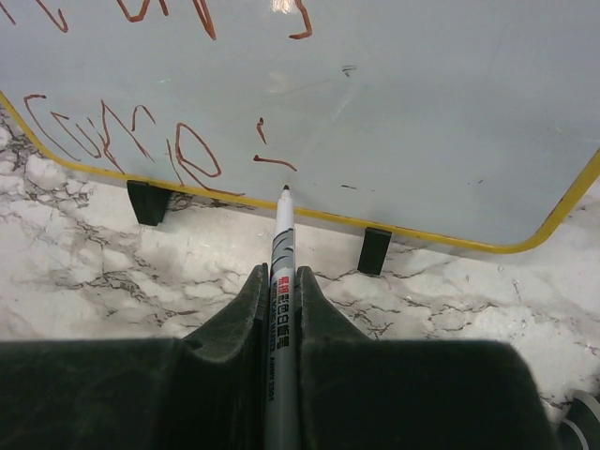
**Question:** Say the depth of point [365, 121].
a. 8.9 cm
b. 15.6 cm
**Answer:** b

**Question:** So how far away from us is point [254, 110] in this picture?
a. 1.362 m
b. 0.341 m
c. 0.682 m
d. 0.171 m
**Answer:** d

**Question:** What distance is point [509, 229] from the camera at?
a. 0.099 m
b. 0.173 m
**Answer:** b

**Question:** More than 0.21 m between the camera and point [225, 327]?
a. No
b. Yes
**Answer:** a

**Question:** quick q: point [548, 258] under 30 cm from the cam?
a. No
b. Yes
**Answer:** b

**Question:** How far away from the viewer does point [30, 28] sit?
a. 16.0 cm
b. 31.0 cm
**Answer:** a

